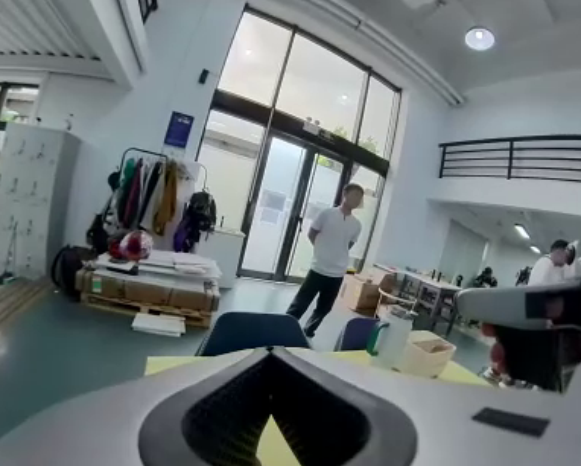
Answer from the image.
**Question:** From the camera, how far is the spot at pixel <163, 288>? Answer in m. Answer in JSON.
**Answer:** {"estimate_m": 1.77}

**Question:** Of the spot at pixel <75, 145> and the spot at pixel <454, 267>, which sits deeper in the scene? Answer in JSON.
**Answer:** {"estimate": "spot at pixel <454, 267>"}

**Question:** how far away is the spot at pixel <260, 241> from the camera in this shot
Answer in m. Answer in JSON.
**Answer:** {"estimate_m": 3.73}

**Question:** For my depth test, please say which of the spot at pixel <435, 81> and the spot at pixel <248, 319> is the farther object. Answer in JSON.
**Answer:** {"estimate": "spot at pixel <435, 81>"}

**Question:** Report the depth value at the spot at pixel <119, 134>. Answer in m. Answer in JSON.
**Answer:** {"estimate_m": 2.36}

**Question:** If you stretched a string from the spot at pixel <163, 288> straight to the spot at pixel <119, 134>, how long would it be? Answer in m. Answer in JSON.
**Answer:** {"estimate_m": 2.15}

